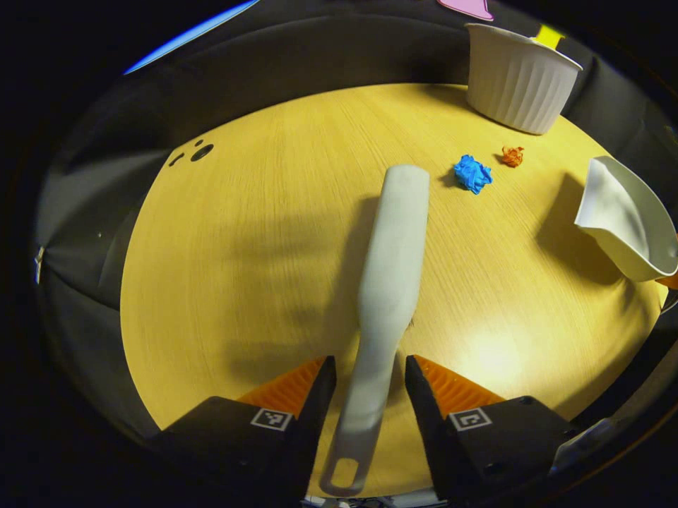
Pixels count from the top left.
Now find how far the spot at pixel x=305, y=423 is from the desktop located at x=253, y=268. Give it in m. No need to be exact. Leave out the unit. 0.16
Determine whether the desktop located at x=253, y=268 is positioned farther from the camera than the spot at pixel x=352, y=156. no
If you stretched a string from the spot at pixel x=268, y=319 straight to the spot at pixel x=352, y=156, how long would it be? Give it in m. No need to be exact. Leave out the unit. 0.21
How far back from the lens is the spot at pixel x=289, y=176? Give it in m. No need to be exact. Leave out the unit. 0.24
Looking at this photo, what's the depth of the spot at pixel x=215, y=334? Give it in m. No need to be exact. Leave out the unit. 0.18
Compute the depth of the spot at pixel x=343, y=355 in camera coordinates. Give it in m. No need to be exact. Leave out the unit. 0.15
